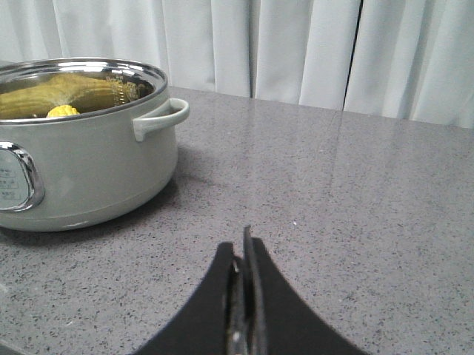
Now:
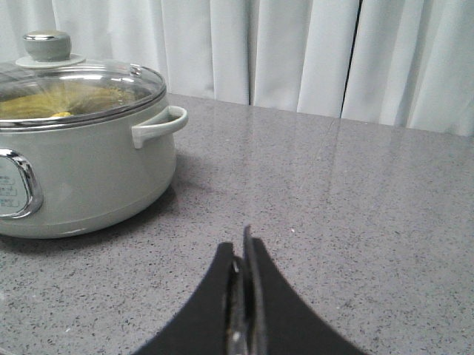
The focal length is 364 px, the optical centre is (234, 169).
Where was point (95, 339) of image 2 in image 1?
[97, 331]
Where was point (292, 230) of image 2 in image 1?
[294, 223]
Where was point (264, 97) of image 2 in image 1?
[266, 90]
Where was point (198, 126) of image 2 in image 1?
[200, 119]
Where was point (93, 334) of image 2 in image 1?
[95, 326]
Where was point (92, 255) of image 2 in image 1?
[93, 248]
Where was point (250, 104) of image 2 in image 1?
[252, 97]
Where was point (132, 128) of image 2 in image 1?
[134, 120]
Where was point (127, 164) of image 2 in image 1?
[128, 157]
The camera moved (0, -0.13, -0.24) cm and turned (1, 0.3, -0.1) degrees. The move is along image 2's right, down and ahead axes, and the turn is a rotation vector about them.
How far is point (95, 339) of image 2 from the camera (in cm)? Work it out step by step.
Match in image 1: (97, 331)
Lens distortion: small
With the camera's turn undone = (97, 331) rotated by (-1, -0.3, 0.1) degrees = (93, 339)
Disparity in x = 93 - 95 = -2 px, too small to triangulate
Depth by eye ≈ 29.2 cm
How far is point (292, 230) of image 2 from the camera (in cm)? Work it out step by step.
Match in image 1: (294, 223)
Lens distortion: small
With the camera's turn undone = (294, 223) rotated by (-1, -0.3, 0.1) degrees = (292, 230)
Disparity in x = 292 - 292 = 0 px, too small to triangulate
Depth by eye ≈ 42.3 cm
